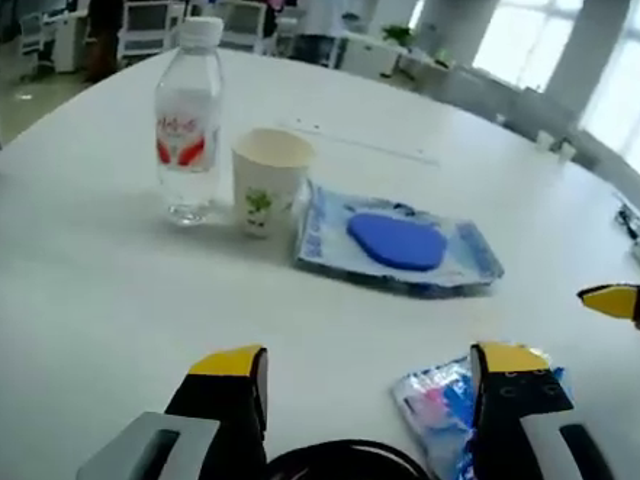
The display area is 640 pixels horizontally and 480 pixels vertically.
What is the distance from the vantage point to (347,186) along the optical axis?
1.257 ft

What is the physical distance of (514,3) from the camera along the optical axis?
258.5 centimetres

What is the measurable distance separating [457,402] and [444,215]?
270 millimetres

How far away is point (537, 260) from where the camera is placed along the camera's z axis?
363 millimetres

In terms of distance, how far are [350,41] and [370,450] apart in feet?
10.371

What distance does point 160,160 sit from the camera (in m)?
0.221

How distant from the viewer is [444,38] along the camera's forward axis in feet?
14.536

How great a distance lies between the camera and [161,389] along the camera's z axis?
0.160m

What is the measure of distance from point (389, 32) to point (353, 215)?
3.635 meters

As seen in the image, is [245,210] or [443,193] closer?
[245,210]

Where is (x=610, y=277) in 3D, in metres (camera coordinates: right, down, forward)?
(0.536, 0.086, 0.382)

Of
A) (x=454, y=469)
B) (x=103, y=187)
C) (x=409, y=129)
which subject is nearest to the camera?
(x=454, y=469)

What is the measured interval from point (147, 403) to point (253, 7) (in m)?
2.639

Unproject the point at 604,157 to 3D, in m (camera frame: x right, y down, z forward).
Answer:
(2.270, -0.632, 1.617)

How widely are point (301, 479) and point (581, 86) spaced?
10.762 feet

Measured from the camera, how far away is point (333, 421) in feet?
0.565

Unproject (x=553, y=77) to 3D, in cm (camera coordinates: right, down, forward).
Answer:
(233.8, -164.0, 212.9)

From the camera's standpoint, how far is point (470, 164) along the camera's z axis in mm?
570

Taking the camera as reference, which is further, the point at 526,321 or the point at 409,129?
the point at 409,129

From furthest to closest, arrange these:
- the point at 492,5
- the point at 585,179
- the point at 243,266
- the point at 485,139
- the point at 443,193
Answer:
1. the point at 492,5
2. the point at 585,179
3. the point at 485,139
4. the point at 443,193
5. the point at 243,266

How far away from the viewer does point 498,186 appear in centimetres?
52.5

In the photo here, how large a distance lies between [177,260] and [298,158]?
13.4 cm
